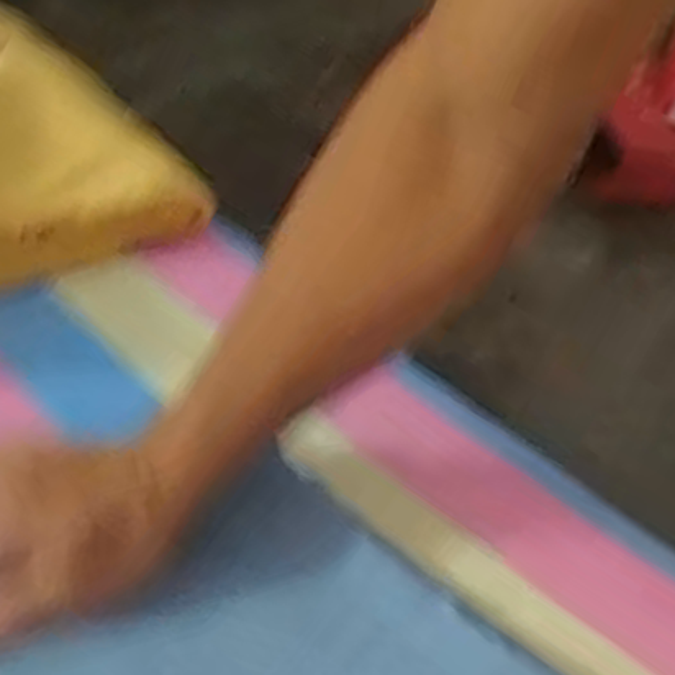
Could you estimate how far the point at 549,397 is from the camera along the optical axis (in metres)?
1.325

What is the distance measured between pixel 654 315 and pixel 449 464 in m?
0.944

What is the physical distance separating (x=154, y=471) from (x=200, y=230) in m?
0.259

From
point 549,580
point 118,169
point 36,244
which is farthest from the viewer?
point 118,169

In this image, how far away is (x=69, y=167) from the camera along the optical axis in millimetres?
679

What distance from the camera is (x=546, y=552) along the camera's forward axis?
0.534 meters

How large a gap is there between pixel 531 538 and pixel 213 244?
0.909 ft

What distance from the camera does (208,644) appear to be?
446 mm

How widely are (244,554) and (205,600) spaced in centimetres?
2.5

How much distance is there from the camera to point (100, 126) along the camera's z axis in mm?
727

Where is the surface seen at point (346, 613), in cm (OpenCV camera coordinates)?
(0.3, 11.2, 45.7)

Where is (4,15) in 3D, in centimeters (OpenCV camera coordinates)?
(-24.5, -23.6, 81.2)

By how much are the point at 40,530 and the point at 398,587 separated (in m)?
0.152

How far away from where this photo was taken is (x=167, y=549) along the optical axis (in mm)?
456

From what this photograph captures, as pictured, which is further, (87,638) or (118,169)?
(118,169)

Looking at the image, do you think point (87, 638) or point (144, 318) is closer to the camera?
point (87, 638)

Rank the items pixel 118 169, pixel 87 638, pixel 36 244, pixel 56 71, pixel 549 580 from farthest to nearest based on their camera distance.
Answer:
pixel 56 71 > pixel 118 169 > pixel 36 244 > pixel 549 580 > pixel 87 638

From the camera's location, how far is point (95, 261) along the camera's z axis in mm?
646

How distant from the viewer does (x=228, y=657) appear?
0.445 m

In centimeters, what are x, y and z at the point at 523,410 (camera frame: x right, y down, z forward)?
(21.5, 8.5, 131.6)

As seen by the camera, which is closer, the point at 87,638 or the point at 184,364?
the point at 87,638

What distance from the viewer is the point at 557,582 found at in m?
0.533

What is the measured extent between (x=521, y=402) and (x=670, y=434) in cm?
16.8
